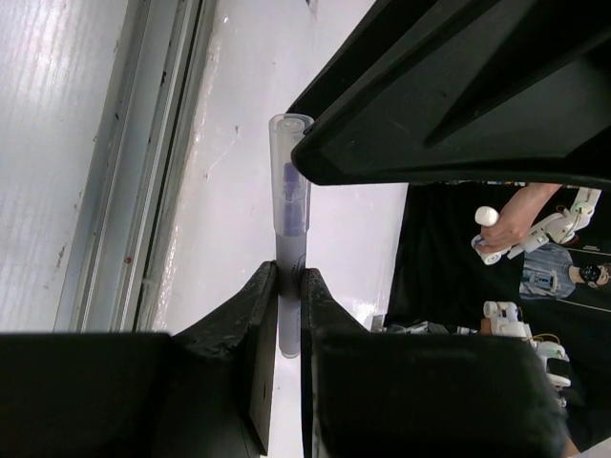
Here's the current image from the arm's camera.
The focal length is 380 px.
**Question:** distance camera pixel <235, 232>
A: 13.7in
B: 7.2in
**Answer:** A

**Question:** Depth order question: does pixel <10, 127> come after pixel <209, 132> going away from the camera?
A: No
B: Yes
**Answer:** A

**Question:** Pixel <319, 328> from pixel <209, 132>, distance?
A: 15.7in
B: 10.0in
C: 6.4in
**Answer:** B

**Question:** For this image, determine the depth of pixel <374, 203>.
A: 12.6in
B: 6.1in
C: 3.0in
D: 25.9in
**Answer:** D

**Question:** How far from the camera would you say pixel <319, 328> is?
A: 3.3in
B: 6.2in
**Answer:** A

